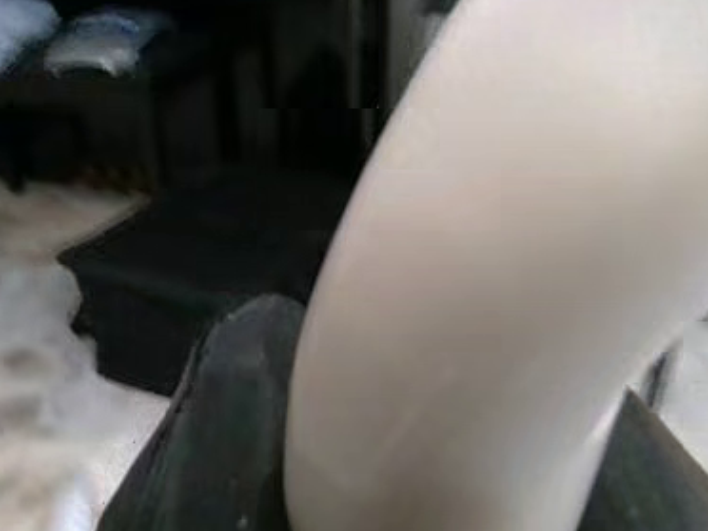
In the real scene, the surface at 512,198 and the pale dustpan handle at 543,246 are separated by 4 millimetres, point to point.
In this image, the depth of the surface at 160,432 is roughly 62 millimetres.
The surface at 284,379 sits 66 millimetres from the camera.
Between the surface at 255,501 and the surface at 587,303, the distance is 28 millimetres.
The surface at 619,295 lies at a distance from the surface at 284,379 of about 27 millimetres.
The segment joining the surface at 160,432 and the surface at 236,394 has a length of 7 millimetres.
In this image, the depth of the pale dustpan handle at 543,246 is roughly 58 millimetres.
